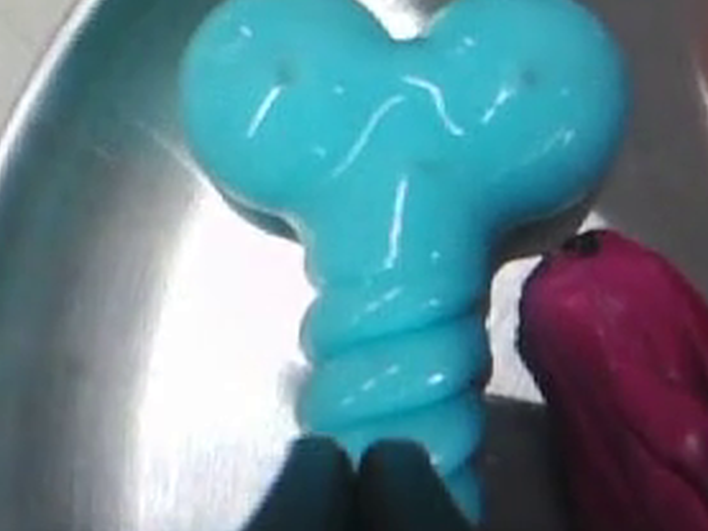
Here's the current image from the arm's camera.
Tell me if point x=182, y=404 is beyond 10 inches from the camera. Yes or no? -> no
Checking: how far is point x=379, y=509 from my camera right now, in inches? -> I'd say 4 inches.
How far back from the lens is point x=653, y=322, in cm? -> Somewhere near 15 centimetres.
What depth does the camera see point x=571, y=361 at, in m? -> 0.15 metres.
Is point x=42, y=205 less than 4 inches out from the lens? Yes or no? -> no
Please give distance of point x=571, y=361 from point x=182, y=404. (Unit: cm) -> They're about 6 centimetres apart.
